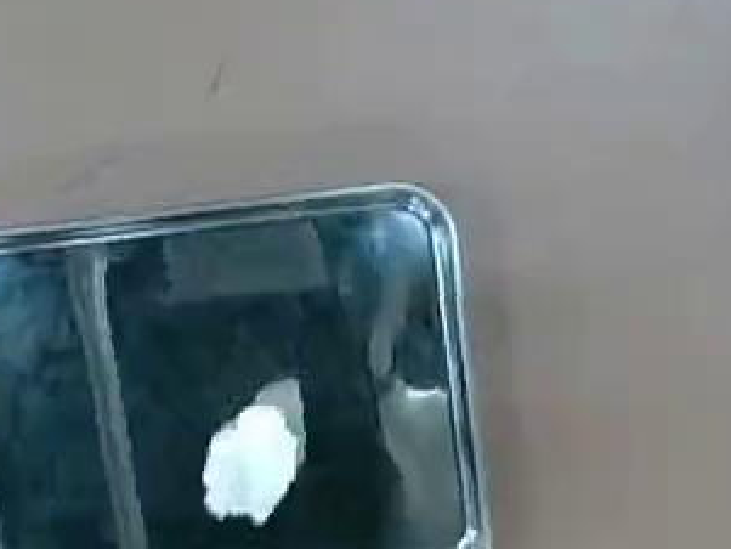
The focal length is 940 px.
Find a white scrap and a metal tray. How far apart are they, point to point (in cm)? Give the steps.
White scrap: pixel (258, 450), depth ~ 46.8 cm
Metal tray: pixel (91, 353), depth ~ 46.4 cm
Difference across the image ~ 9.6 cm
Depth difference = 46.8 - 46.4 = 0.4 cm
Distance = sqrt(difference across the image**2 + depth difference**2) = sqrt(9.6**2 + 0.4**2) = 9.6 cm
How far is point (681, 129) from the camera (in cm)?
44.5
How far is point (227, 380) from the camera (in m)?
0.464
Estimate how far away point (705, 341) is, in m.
0.457
